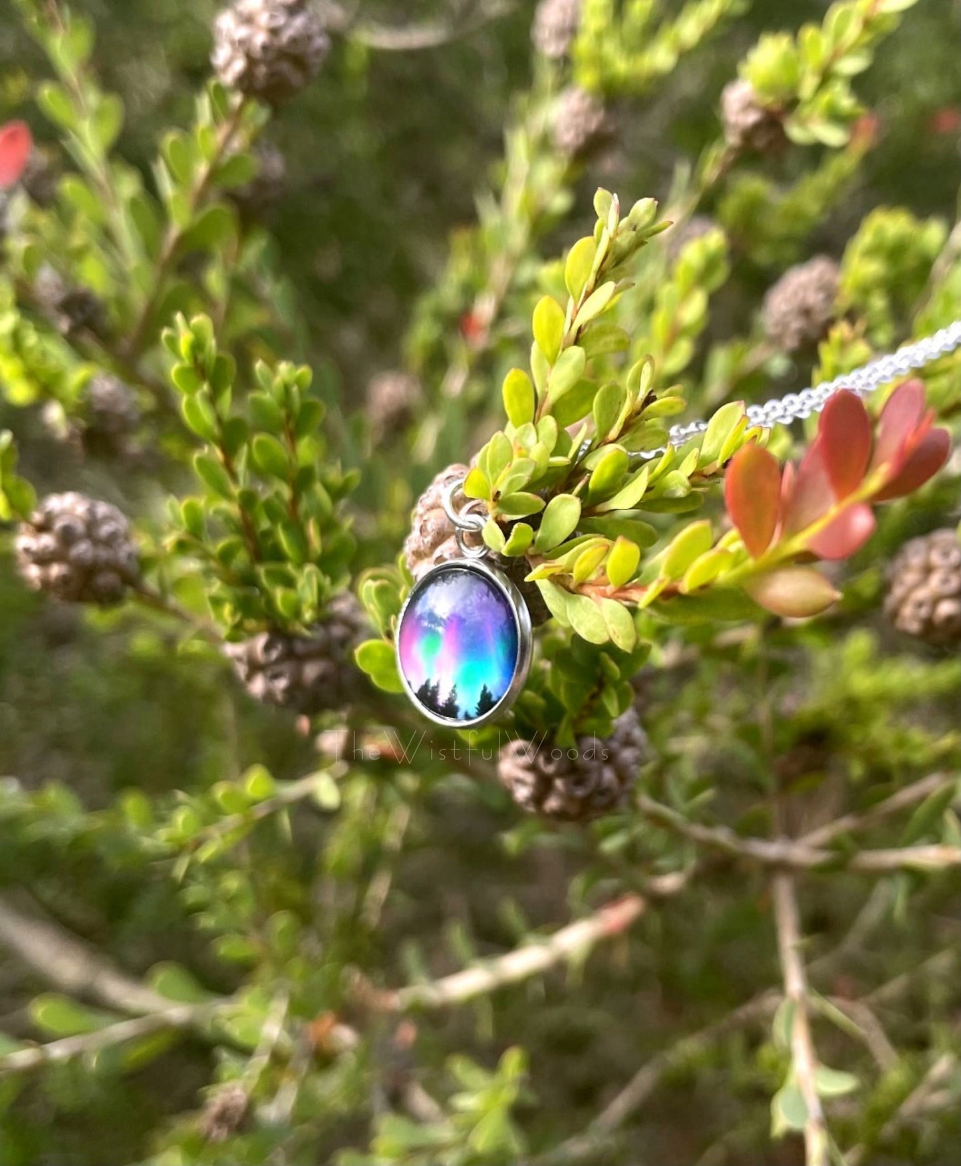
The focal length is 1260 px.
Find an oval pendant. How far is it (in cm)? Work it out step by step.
Location: (463, 644)
Edge pixels: (459, 728), (467, 560)
Size in the image = √((467 - 459)² + (728 - 560)²) = 168 px
Physical size ≈ 1.2 cm
Distance from the camera = focal length × physical size / size in the image = 1260 × 1.2 / 168 = 9.0 cm
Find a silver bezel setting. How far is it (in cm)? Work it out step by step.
Location: (521, 639)
Edge pixels: (473, 728), (478, 559)
Size in the image = √((478 - 473)² + (728 - 559)²) = 169 px
Physical size ≈ 1.2 cm
Distance from the camera = focal length × physical size / size in the image = 1260 × 1.2 / 169 = 8.9 cm
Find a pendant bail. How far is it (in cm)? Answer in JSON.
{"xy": [465, 520], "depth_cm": 9.0}
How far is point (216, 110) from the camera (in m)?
0.125
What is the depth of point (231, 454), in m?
0.102
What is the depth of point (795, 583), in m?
0.072
